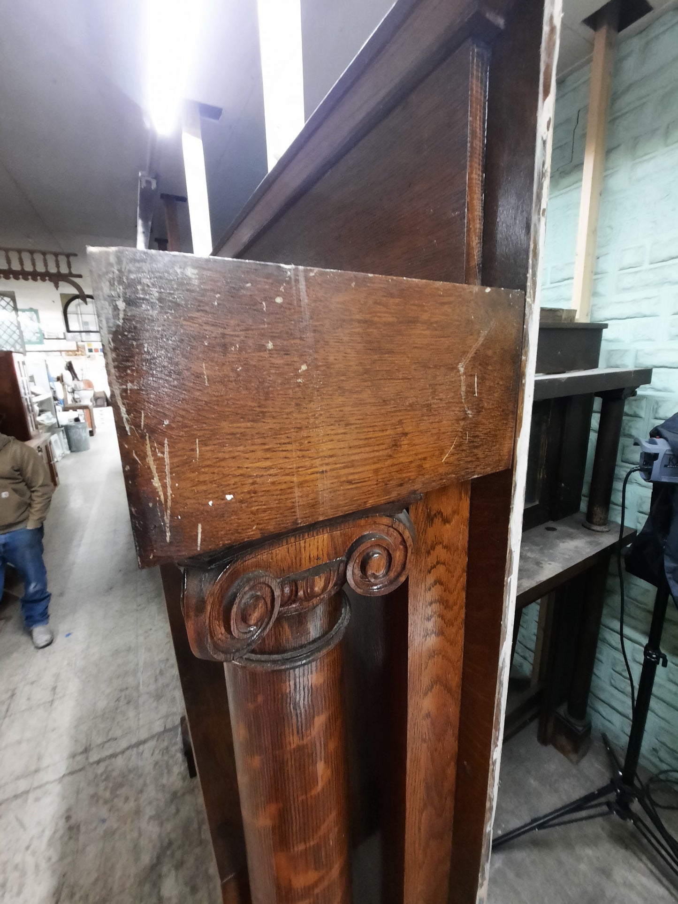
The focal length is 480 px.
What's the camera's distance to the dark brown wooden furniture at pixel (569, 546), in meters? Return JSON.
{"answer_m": 1.18}
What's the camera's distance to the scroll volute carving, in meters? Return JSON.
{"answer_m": 0.40}
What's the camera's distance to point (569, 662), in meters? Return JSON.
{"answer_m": 1.48}
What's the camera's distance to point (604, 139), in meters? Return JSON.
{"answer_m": 1.22}
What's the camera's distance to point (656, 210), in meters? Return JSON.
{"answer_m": 1.16}
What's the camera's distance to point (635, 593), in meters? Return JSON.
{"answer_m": 1.37}
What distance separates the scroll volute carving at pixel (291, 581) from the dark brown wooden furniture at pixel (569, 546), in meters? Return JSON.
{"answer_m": 1.00}
